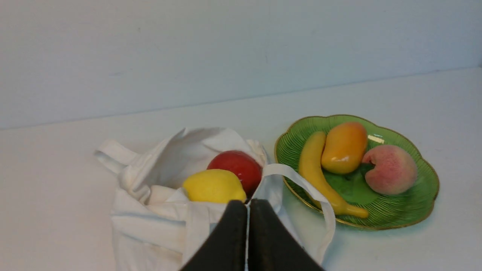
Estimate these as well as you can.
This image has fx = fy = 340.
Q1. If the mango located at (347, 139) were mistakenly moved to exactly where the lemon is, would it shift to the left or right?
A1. left

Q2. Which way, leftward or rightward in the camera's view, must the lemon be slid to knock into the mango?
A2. rightward

